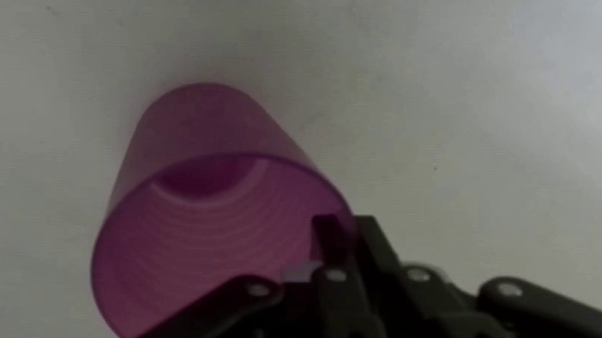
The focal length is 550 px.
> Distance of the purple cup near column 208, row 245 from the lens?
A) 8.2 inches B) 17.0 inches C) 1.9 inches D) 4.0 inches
A
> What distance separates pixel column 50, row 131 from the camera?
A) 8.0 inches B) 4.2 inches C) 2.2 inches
A
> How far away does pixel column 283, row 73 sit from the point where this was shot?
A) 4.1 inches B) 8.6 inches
B
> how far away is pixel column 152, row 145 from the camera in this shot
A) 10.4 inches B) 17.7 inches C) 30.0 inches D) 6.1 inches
D
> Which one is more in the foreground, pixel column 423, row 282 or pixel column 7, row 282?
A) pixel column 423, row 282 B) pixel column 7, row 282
A
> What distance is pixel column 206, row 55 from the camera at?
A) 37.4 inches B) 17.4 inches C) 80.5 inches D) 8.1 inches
D
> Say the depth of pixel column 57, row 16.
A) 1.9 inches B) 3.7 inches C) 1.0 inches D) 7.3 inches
D
